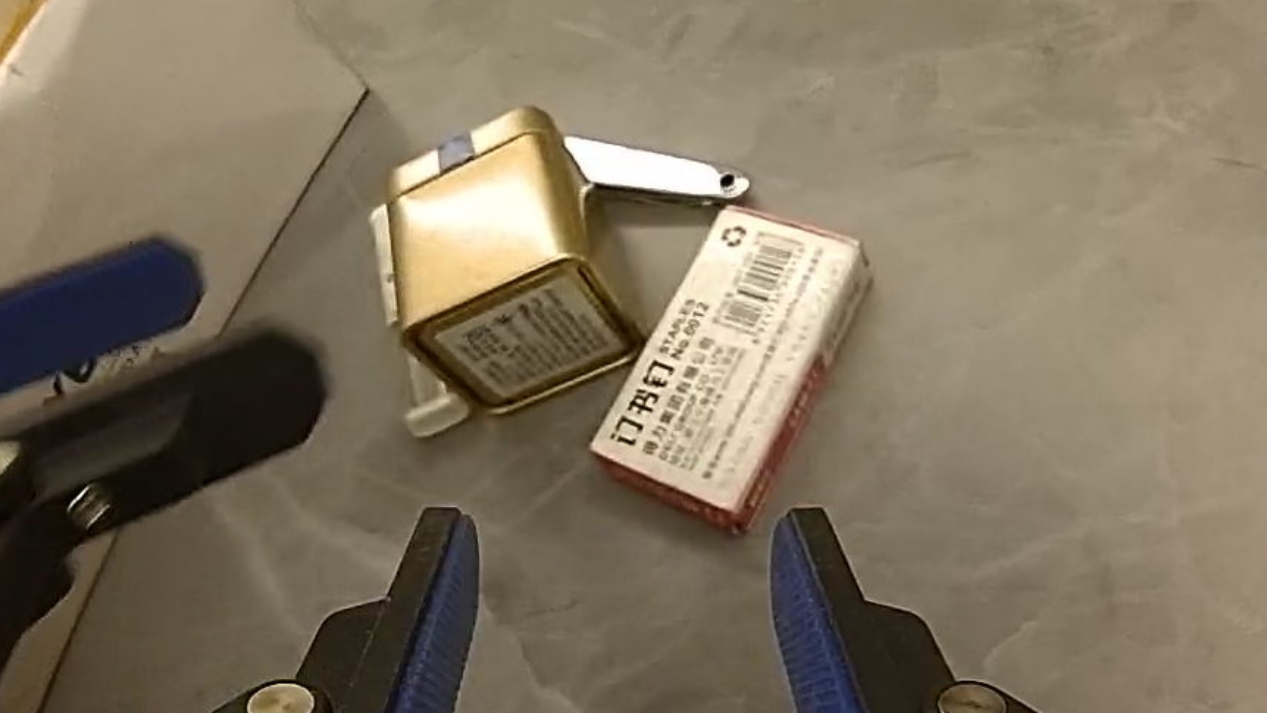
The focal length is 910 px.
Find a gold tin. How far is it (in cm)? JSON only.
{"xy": [507, 302], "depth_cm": 19.6}
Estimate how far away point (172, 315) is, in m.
0.158
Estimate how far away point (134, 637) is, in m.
0.239
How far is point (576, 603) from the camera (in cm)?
19.7
